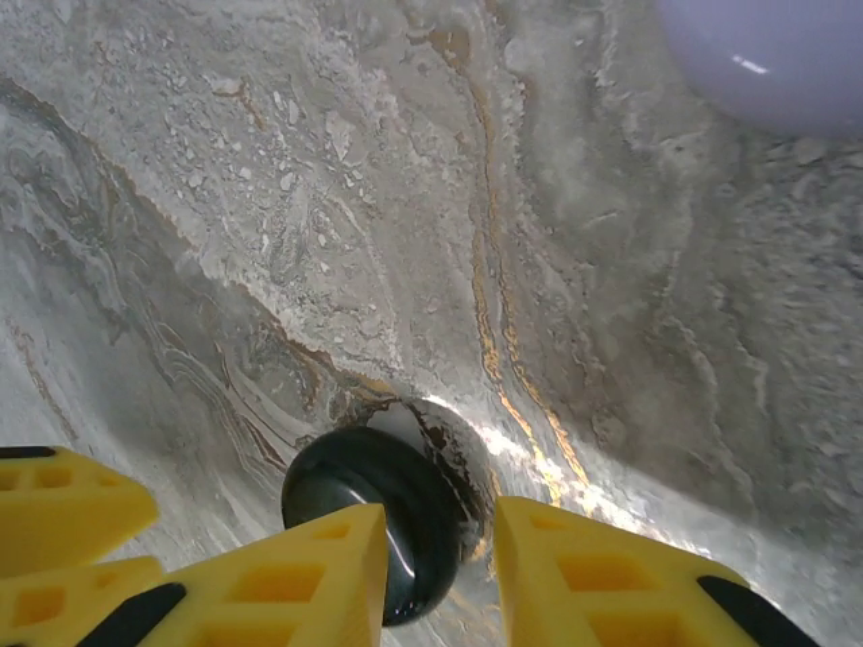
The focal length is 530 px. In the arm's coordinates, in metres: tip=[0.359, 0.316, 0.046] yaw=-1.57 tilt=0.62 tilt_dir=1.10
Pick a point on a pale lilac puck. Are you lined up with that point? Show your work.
Pale lilac puck: at (782, 55)
Spot straight below the gripper: (508, 461)
Offset right in the image ≈ 0.045 m
Offset up in the image ≈ 0.072 m
Image right, in the arm's axes = (cos(yaw), sin(yaw)) = (cos(-1.57), sin(-1.57)) = (0.001, -1.000)
Image up, in the arm's axes = (-sin(yaw), cos(yaw)) = (1.000, 0.001)
Move = offset right × image right + offset up × image up = 0.045 × (0.001, -1.000) + 0.072 × (1.000, 0.001) = (0.072, -0.045) m
Target = tip + move = (0.359, 0.316) + (0.072, -0.045) = (0.431, 0.271) m
Length of the move = √(0.072² + (-0.045)²) = 0.085 m
Lined up (within 0.02 m)? 0.085 ≥ 0.02, so no
